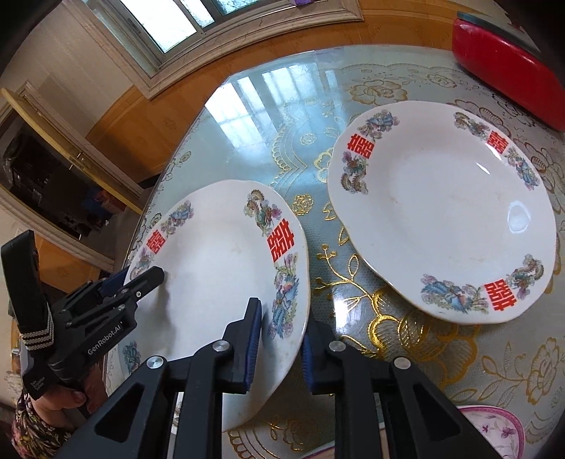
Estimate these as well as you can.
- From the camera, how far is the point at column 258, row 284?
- 14.4 cm
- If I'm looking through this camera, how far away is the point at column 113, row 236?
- 206.2 cm
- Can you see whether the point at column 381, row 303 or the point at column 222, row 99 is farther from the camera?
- the point at column 222, row 99
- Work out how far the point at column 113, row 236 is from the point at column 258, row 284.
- 275.0 cm
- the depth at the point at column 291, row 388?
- 12.6 cm
